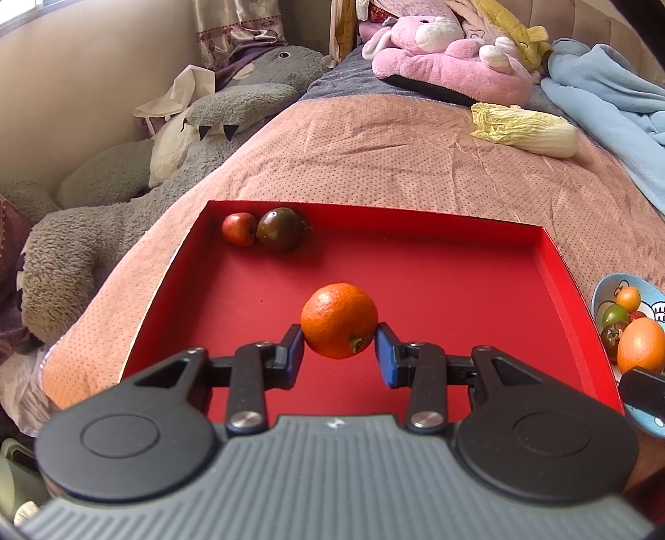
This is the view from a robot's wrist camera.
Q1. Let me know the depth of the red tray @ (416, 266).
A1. That's 25.9cm.

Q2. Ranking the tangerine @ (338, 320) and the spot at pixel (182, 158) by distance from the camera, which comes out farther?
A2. The spot at pixel (182, 158) is more distant.

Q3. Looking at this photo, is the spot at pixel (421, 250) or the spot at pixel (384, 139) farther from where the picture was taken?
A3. The farther one is the spot at pixel (384, 139).

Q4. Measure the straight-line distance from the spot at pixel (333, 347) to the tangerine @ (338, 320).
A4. Best guess: 1.4cm.

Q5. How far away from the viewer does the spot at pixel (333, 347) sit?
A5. Estimated at 13.6cm.

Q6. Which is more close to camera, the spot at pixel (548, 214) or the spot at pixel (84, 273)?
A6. Looks like the spot at pixel (548, 214).

